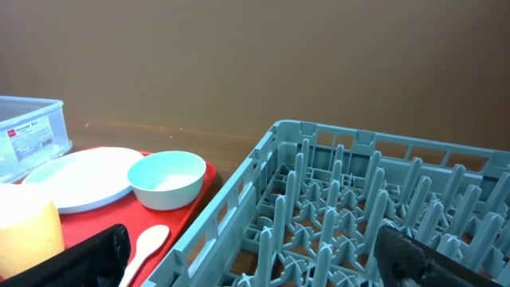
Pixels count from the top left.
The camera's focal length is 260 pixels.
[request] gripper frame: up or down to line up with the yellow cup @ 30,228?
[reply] down
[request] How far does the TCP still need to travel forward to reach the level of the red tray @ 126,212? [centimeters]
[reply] 22.8cm
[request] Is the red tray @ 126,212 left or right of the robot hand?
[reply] left
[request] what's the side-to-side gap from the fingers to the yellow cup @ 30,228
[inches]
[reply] left by 8.5in
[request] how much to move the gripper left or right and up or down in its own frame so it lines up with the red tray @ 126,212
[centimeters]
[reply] left by 18.7cm, down by 17.8cm
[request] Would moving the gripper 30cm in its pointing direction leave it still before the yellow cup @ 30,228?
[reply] no
